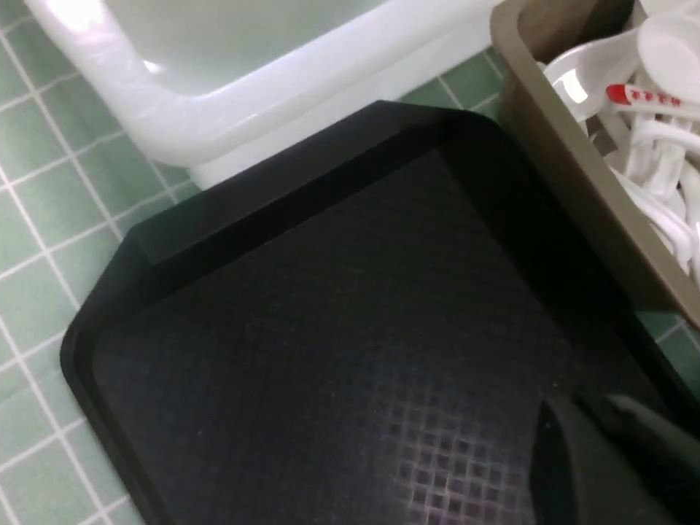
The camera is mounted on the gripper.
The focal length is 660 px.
<question>From pixel 510,146, how far is pixel 407,225, in centimeters?</question>
<answer>8.7cm</answer>
<question>what depth is pixel 407,225 at
In centimeters, please.</question>
<answer>41.6cm</answer>
<question>Along the optical axis, what's the offset from pixel 658,232 to pixel 579,324, in centimeters?</question>
<answer>6.5cm</answer>
<question>What depth does the camera see pixel 510,146 at, in centimeters?</question>
<answer>43.2cm</answer>
<question>What is the distance between the camera and pixel 510,279, in centimeters?</question>
<answer>41.6cm</answer>
<question>If I'm looking through this camera, how far away is pixel 463,256, in centimeters?</question>
<answer>41.5cm</answer>
<question>Estimate the distance between the camera and pixel 473,189. In centimeters, please.</question>
<answer>42.9cm</answer>
